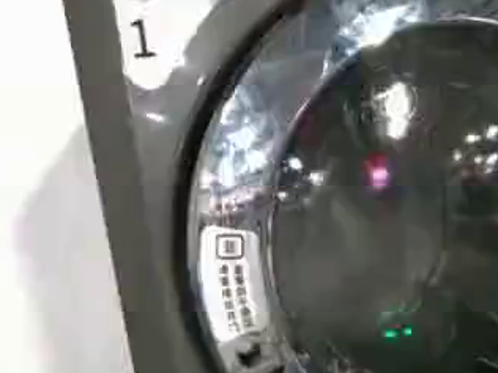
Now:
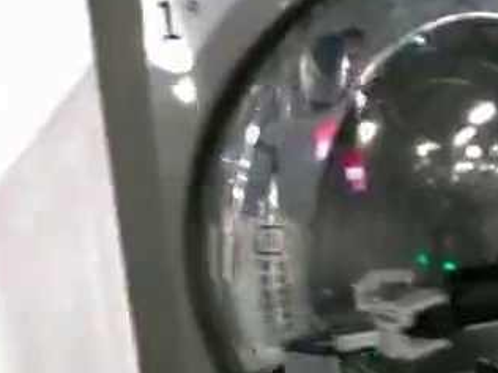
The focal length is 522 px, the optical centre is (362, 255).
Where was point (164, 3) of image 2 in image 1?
[138, 22]
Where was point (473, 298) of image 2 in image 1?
moved
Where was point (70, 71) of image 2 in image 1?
hidden
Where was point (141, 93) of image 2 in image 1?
[121, 111]
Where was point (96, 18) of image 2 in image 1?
[76, 40]
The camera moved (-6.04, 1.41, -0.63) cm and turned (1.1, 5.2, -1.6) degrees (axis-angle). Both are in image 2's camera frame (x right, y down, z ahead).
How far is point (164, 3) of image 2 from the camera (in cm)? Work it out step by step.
Match in image 1: (138, 22)
Lens distortion: small
Without the rotation = (138, 22) rotated by (-1.1, -5.2, 1.6) degrees = (89, 17)
Parallax in x = 89 - 164 = -75 px
Pixels from centre = 89 - 362 = -273 px
Depth = (focal length · move right - pixels from centre · move ahead) / parallax = (522 · (-6.04) - (-273) · (-0.63)) / (-75) = (-3152.88 - 171.99) / (-75) = -3324.87 / (-75) = 44.3 cm
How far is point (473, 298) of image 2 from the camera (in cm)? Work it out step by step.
Match in image 1: it moved, so can't triangulate
Depth by eye ≈ 38.2 cm
